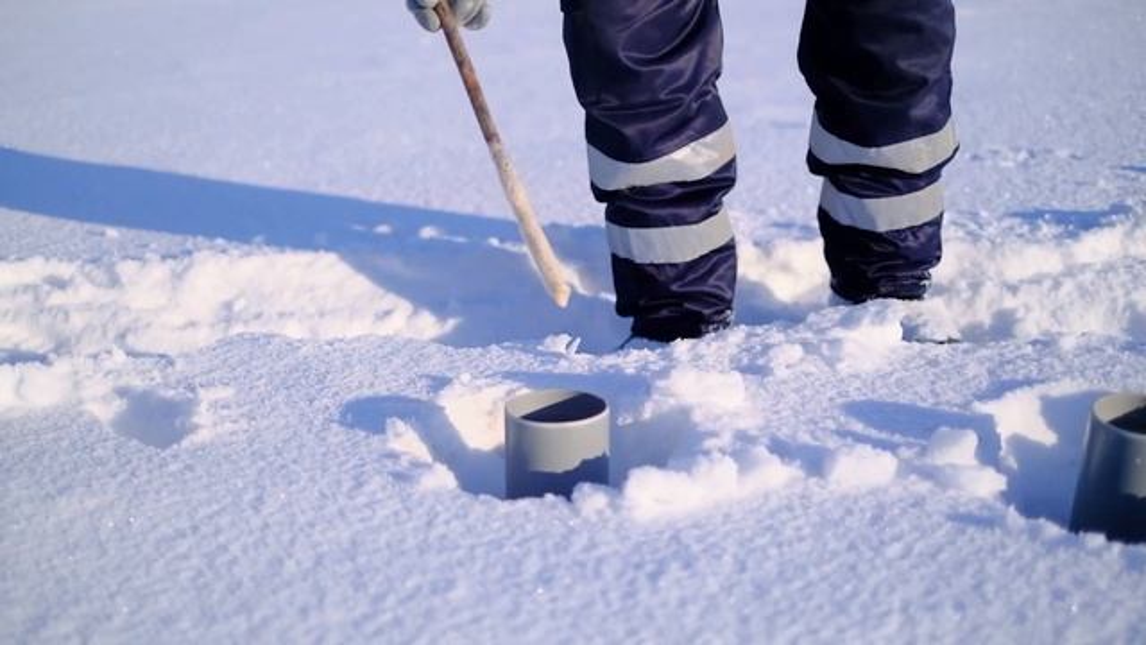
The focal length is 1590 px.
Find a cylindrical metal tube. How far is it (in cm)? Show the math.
Position in the image: (1114, 470)
Endpoints: (1109, 536), (1120, 395)
Span in pixels = √((1120 − 1109)² + (536 − 395)²) = 141 px
Physical span ≈ 14.0 cm
Depth = focal length × physical span / span in pixels = 1590 × 14.0 / 141 = 157.9 cm
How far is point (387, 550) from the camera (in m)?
1.59
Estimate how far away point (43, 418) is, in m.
1.89
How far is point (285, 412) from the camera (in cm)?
188.2
